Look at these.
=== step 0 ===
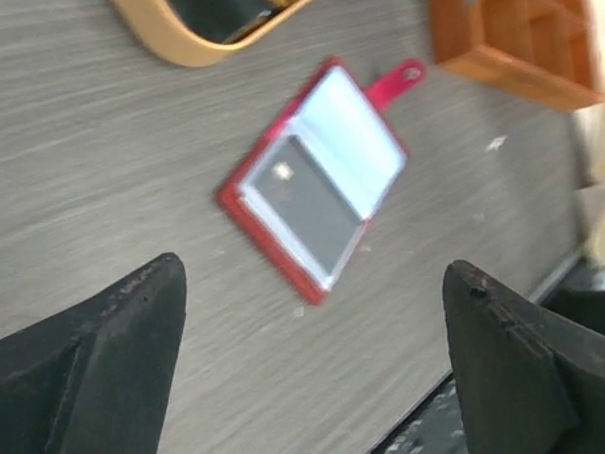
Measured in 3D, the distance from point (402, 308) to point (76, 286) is 25.0 cm.
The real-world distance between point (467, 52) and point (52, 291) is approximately 38.1 cm.
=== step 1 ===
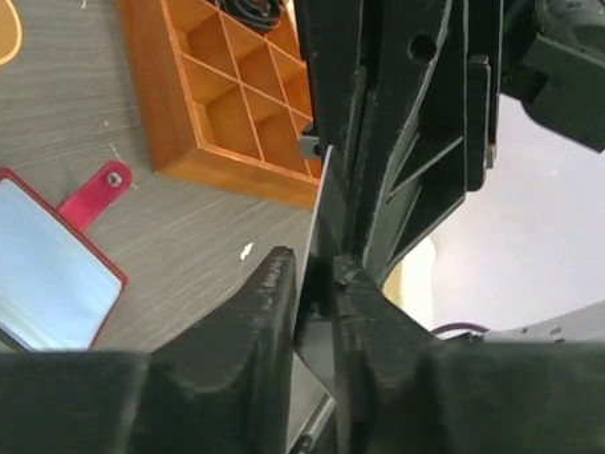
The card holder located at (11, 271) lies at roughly 30.8 cm from the camera.
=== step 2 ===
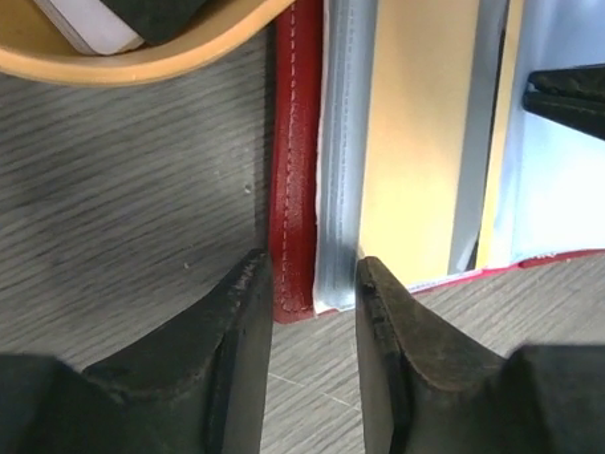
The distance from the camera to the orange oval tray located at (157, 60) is 8.3 cm.
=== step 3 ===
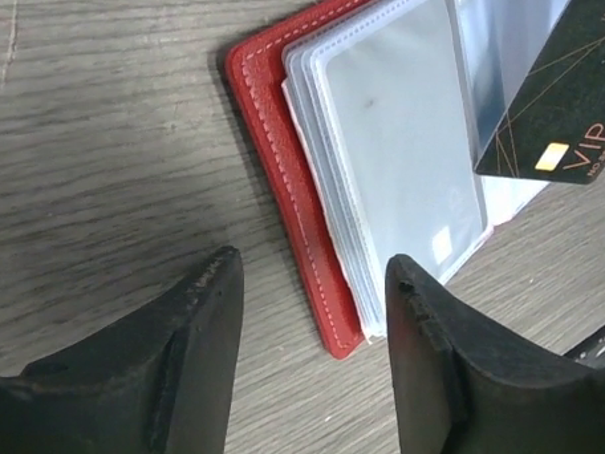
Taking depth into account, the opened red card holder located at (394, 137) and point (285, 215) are 3.7 cm apart.
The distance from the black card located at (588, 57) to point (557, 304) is 14.7 cm.
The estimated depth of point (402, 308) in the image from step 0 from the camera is 44.9 cm.
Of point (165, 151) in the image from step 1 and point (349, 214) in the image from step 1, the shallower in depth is point (349, 214) in the image from step 1.
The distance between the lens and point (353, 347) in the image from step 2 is 17.7 cm.
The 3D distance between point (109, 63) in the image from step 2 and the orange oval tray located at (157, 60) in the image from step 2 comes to 0.7 cm.
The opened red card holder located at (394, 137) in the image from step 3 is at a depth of 15.6 cm.
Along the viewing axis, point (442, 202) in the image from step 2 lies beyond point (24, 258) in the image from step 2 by 4.2 cm.
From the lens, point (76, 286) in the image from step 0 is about 29.2 cm away.
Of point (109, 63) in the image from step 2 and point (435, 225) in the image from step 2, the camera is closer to point (109, 63) in the image from step 2.
